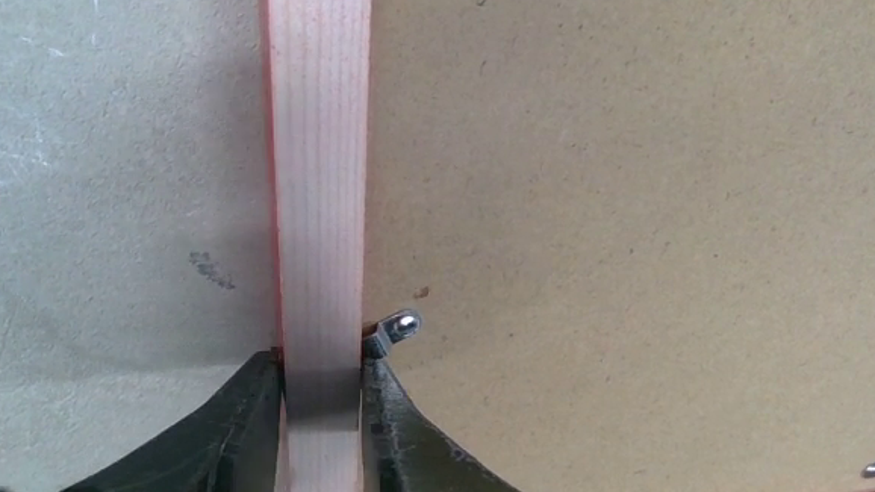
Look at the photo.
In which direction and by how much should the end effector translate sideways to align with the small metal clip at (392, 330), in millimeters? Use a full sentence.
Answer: The lateral move that lines the hand up with the small metal clip at (392, 330) is 17 mm to the right.
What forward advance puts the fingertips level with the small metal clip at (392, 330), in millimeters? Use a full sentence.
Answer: For the fingertips to be even with the small metal clip at (392, 330), the arm must advance 11 mm.
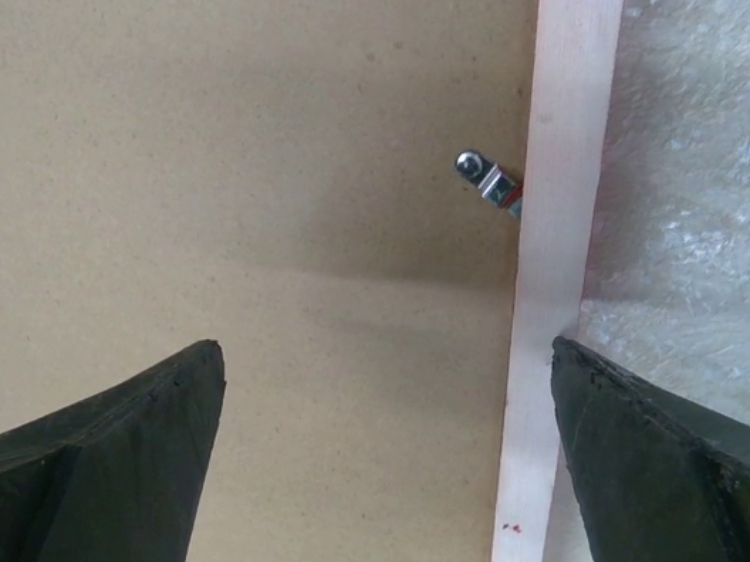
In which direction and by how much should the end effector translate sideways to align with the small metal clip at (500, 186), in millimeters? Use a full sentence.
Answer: The lateral move that lines the hand up with the small metal clip at (500, 186) is 29 mm to the right.
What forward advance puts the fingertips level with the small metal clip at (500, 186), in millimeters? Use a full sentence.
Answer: For the fingertips to be even with the small metal clip at (500, 186), the arm must advance 37 mm.
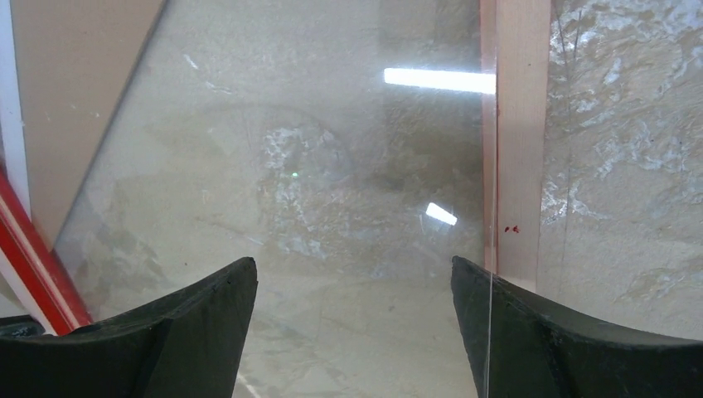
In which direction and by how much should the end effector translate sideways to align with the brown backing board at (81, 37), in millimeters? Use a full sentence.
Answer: The lateral move that lines the hand up with the brown backing board at (81, 37) is 138 mm to the left.
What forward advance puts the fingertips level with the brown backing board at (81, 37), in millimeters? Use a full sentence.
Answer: For the fingertips to be even with the brown backing board at (81, 37), the arm must advance 102 mm.
